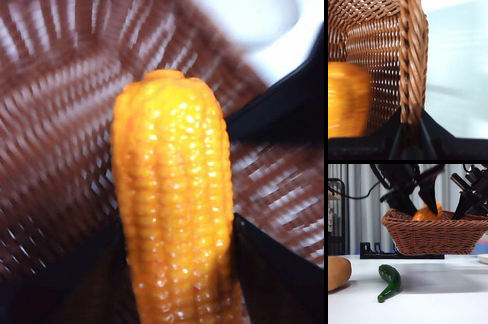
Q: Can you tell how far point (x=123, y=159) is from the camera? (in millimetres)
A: approximately 108 mm
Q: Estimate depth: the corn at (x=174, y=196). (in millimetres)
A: approximately 106 mm
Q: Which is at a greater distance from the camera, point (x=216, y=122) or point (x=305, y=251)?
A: point (x=305, y=251)
